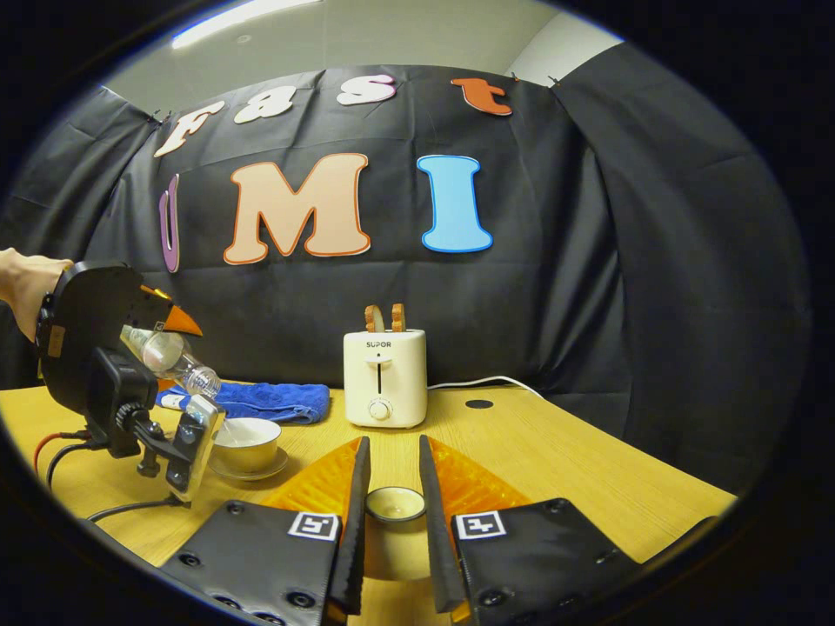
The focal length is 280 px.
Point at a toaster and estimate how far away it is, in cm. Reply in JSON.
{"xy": [384, 377], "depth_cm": 41.0}
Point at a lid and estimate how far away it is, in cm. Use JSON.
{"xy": [394, 505], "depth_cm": 9.7}
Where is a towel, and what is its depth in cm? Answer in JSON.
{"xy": [267, 402], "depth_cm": 45.7}
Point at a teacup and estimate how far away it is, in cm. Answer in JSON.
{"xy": [248, 442], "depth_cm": 22.3}
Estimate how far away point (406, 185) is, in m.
0.622
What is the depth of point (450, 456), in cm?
11.6
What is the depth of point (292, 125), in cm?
60.5
